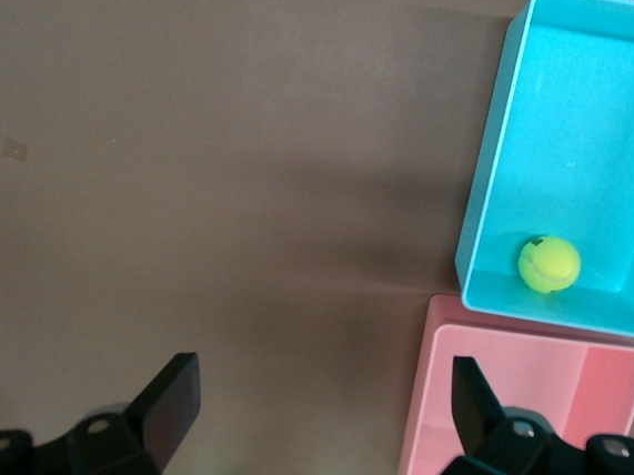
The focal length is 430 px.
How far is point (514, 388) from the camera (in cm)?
58.7
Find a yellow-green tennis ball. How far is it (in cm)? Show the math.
Pixel: (549, 261)
Opposite edges: (549, 235), (549, 292)
Size in the image = 292 - 235 = 57 px
Real size: about 6.5 cm
Depth = focal length * real size / size in the image = 430 * 6.5 / 57 = 49.0 cm
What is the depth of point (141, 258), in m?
0.56
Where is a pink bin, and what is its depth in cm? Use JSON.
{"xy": [583, 383], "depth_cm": 57.2}
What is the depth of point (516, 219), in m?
0.53
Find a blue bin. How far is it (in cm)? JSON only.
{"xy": [595, 155], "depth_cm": 50.9}
